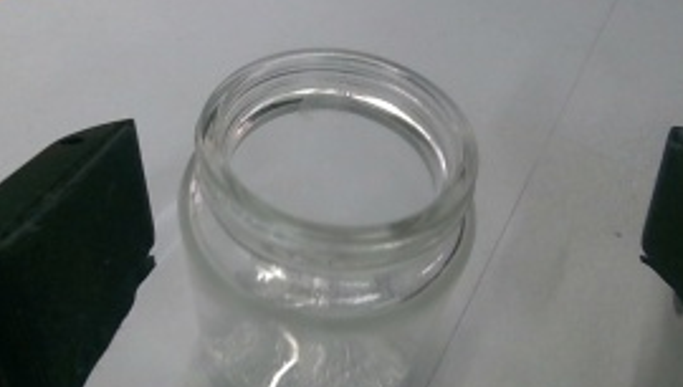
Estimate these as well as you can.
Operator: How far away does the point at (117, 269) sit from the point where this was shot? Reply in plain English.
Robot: The point at (117, 269) appears at a camera distance of 3.3in.
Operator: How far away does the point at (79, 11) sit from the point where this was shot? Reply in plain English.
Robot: The point at (79, 11) appears at a camera distance of 12.2in.
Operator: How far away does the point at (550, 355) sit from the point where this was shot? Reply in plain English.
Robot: The point at (550, 355) appears at a camera distance of 8.0in.
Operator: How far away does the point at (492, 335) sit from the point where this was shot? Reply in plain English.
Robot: The point at (492, 335) appears at a camera distance of 8.1in.
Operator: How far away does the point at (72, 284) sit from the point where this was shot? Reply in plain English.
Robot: The point at (72, 284) appears at a camera distance of 2.9in.
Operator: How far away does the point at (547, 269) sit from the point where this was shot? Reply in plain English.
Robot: The point at (547, 269) appears at a camera distance of 9.1in.
